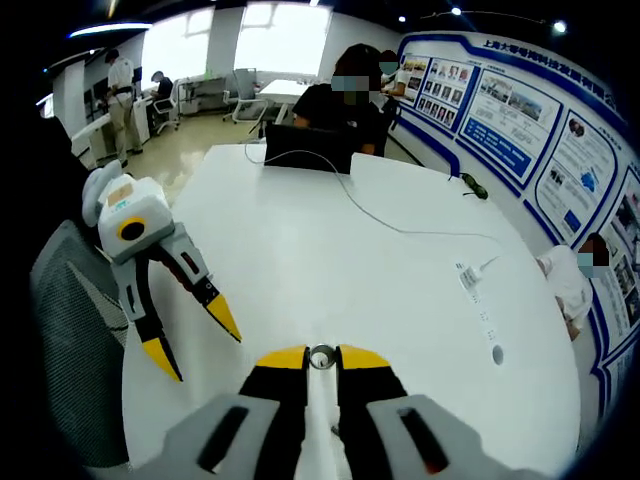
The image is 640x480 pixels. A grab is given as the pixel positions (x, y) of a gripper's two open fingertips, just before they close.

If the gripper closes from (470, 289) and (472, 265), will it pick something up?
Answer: Yes

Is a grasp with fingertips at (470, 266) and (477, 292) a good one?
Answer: Yes

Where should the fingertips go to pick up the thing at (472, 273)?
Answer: [[462, 266], [479, 288]]

